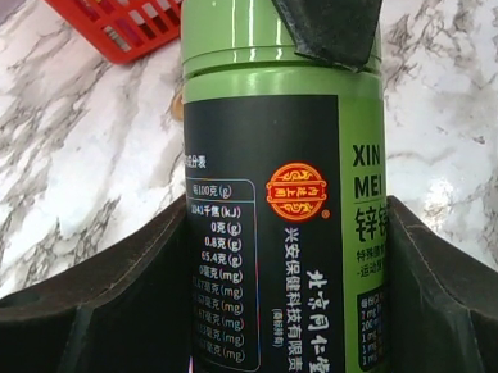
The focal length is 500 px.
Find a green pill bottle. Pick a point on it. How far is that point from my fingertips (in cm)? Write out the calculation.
Where the fingertips would meet: at (293, 209), depth ≈ 14.9 cm
Green pill bottle: at (284, 146), depth ≈ 10.1 cm
Forward = object depth - fingertip depth = 10.1 - 14.9 = -4.8 cm
Right of the fingertips ≈ 0.0 cm
Down from the fingertips ≈ -1.9 cm
Straight-line distance = √(forward² + right² + down²) = √((-4.8)² + 0.0² + (-1.9)²) = 5.2 cm
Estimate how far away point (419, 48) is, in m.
0.446
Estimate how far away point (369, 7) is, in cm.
10.6
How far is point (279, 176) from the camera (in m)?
0.101
